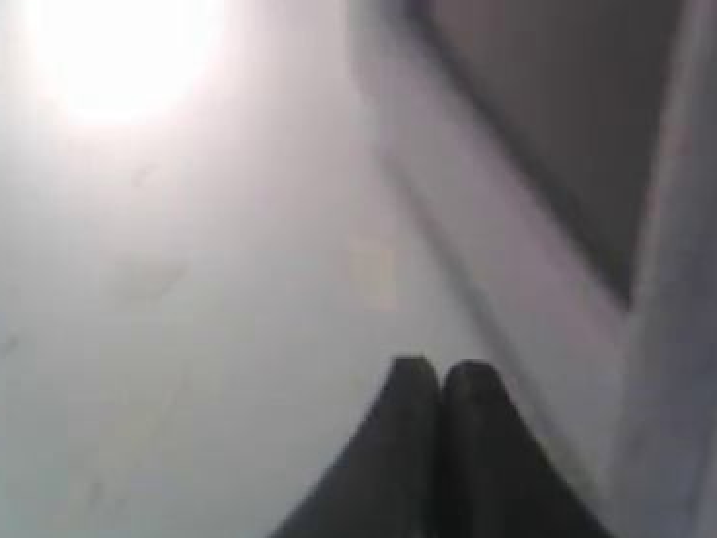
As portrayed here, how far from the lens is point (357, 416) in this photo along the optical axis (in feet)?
1.098

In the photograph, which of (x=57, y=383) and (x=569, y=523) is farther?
(x=57, y=383)

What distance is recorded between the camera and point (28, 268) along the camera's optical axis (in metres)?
0.413

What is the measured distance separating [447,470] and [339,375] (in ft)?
0.832

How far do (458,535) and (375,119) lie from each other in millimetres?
368

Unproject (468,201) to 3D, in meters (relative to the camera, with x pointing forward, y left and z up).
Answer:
(0.355, -0.041, 0.025)

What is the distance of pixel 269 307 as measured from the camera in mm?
378

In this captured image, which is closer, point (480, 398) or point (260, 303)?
point (480, 398)

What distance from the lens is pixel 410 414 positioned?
0.101 meters

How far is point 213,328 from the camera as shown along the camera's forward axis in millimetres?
374

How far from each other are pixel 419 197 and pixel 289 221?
0.184 feet

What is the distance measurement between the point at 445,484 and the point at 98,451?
0.876 feet

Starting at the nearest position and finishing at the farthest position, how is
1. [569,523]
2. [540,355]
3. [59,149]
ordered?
[569,523], [540,355], [59,149]

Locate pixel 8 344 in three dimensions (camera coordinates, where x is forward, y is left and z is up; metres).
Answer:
(0.384, 0.132, -0.027)

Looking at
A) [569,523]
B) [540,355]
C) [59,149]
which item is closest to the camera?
[569,523]

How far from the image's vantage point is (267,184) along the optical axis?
0.430 metres

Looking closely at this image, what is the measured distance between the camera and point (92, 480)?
33.5 cm

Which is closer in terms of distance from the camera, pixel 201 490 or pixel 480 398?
pixel 480 398

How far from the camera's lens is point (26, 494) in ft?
1.096

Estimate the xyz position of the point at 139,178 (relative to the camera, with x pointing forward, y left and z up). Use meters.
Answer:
(0.445, 0.099, 0.042)

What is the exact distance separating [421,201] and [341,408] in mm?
106

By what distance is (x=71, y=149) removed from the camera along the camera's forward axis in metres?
0.466

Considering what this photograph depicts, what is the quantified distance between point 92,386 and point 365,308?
101 millimetres
